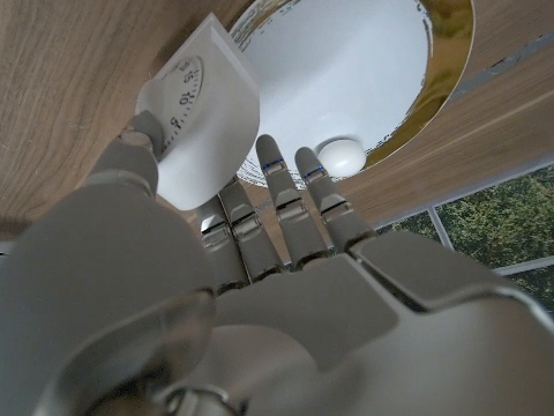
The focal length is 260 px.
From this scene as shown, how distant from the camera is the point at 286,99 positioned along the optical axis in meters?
0.274

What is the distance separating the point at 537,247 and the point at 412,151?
265mm

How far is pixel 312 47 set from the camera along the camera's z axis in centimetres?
23.3

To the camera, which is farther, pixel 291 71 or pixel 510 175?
pixel 510 175

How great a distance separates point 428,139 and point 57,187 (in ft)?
1.675

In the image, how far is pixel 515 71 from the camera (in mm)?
308

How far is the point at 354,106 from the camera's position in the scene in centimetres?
30.0

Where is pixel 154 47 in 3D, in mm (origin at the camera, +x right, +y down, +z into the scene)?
(-103, -122, 207)

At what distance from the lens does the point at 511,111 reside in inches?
14.35

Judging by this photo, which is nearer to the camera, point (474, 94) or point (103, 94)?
point (103, 94)

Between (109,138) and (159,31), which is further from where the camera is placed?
(109,138)

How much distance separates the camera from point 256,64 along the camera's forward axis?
233 millimetres

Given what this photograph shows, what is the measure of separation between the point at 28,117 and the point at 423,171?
0.528 meters

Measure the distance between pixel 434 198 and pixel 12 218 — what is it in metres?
0.738

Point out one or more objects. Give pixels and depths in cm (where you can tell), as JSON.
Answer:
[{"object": "white egg", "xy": [342, 155], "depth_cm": 32.5}, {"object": "white square timer", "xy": [199, 121]}]

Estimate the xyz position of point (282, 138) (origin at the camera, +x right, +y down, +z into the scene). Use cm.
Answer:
(0.4, -7.8, 31.8)

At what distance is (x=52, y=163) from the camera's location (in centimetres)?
28.4

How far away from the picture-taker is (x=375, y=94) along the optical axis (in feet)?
0.952
